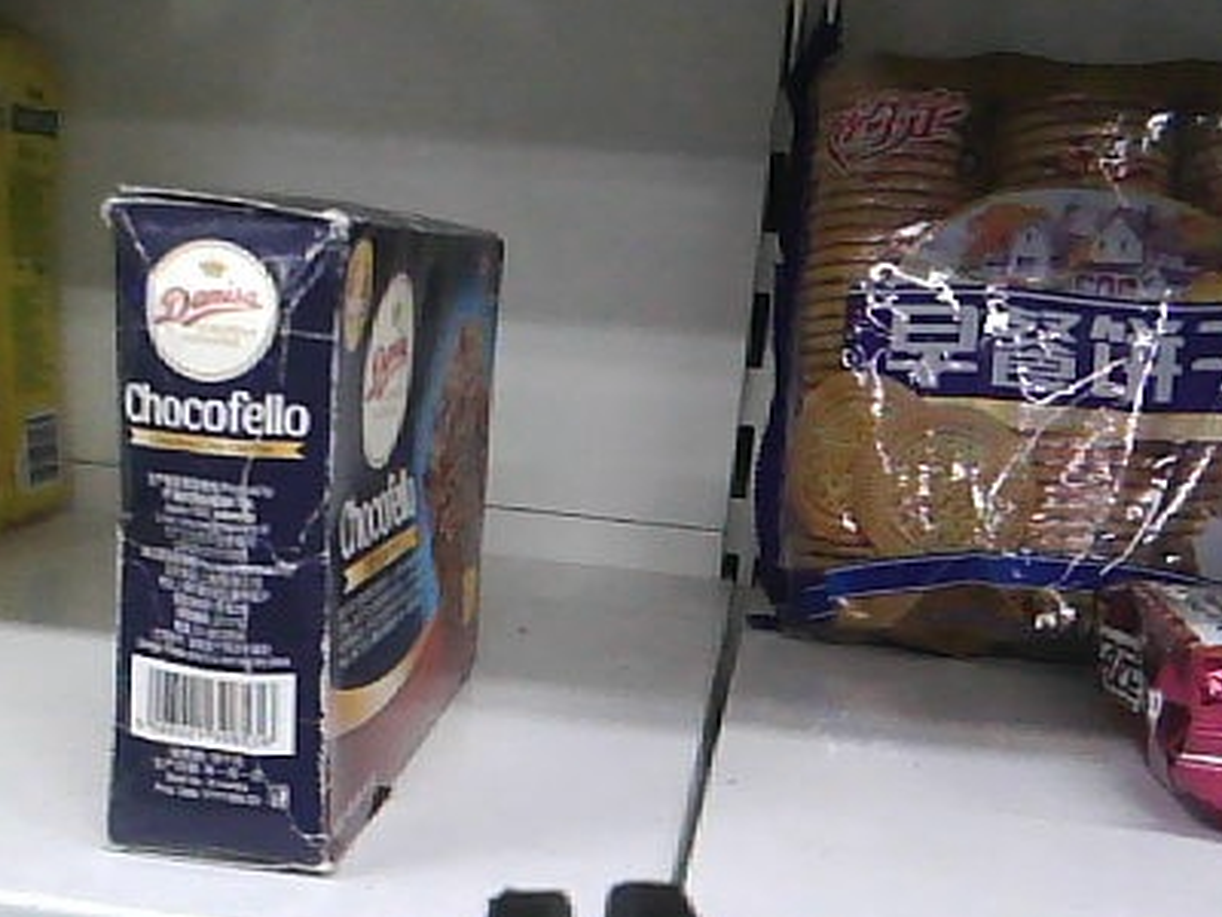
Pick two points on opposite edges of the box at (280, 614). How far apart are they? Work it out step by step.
Physical size ≈ 11.8 cm
Opposite edges: (265, 863), (306, 204)
Apparent size = √((306 − 265)² + (863 − 204)²) = 660 px
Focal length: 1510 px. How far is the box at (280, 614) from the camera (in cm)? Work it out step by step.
Depth = focal length × physical size / apparent size = 1510 × 11.8 / 660 = 27.0 cm
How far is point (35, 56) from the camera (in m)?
0.541
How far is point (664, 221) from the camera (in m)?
0.551
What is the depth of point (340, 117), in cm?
56.2
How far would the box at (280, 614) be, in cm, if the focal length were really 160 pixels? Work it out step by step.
Depth = focal length × physical size / apparent size = 160 × 11.8 / 660 = 2.9 cm
